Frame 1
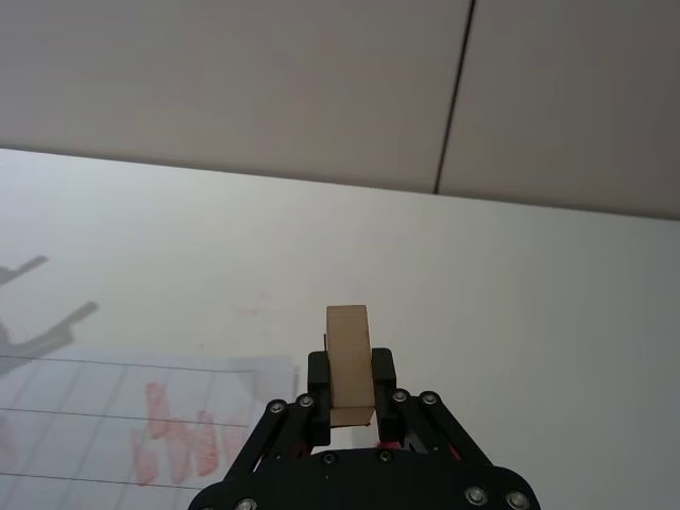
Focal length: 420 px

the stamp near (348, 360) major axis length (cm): 4.7
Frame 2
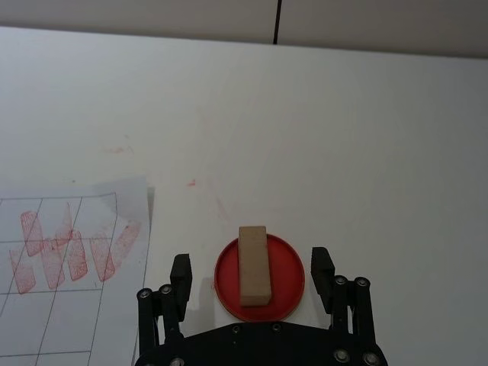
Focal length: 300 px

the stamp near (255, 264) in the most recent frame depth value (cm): 20.6
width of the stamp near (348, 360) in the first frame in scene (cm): 1.6
